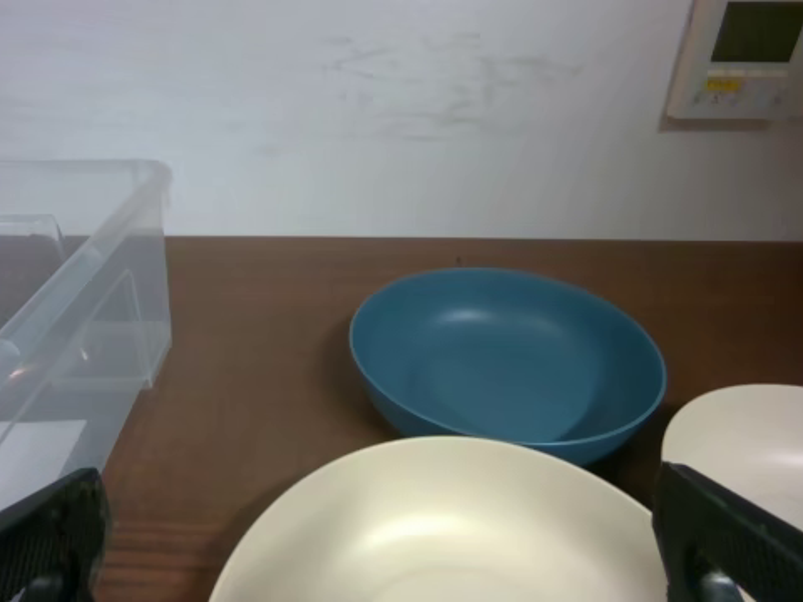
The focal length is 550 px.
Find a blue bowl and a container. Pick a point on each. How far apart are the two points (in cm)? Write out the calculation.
Blue bowl: pixel (501, 357), depth ≈ 41.7 cm
Container: pixel (7, 326), depth ≈ 20.9 cm
Difference in the image plane ≈ 24.4 cm
Depth difference = 41.7 − 20.9 = 20.8 cm
Distance = √(difference in the image plane² + depth difference²) = √(24.4² + 20.8²) = 32.1 cm
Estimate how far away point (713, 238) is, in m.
0.631
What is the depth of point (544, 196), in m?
0.603
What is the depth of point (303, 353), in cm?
42.6
